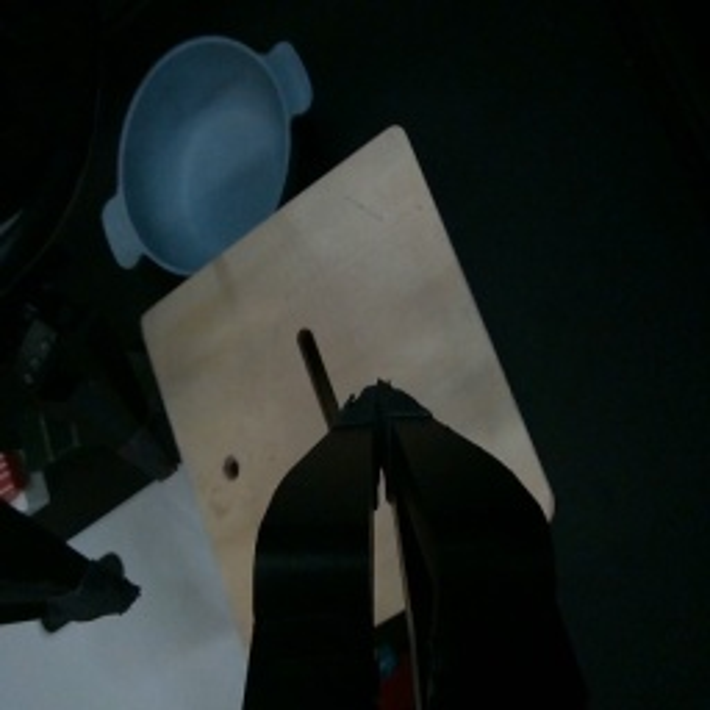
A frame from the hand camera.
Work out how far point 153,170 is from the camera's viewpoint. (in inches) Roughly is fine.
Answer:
The depth is 12 in.
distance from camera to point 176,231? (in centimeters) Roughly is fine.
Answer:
31 cm.
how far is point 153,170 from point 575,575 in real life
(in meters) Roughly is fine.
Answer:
Roughly 0.35 m in a straight line.
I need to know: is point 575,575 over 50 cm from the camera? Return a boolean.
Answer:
false
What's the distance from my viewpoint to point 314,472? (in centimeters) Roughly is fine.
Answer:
Looks like 9 cm.
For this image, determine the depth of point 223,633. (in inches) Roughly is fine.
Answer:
12 in, roughly.
